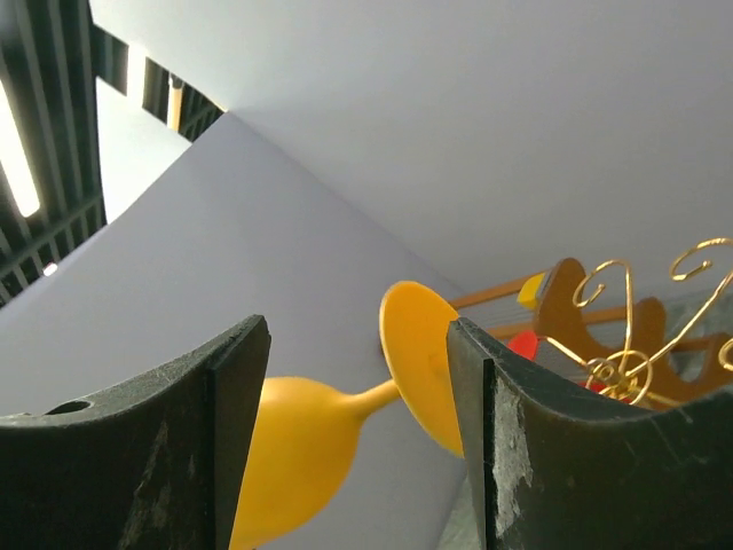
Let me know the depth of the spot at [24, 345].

Roughly 0.734 meters from the viewpoint.

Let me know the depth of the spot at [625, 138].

Roughly 0.636 meters from the viewpoint.

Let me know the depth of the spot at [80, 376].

Roughly 0.748 meters from the viewpoint.

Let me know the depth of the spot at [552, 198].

Roughly 0.775 meters from the viewpoint.

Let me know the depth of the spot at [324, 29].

Roughly 0.726 meters from the viewpoint.

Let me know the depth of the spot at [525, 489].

Roughly 0.075 meters from the viewpoint.

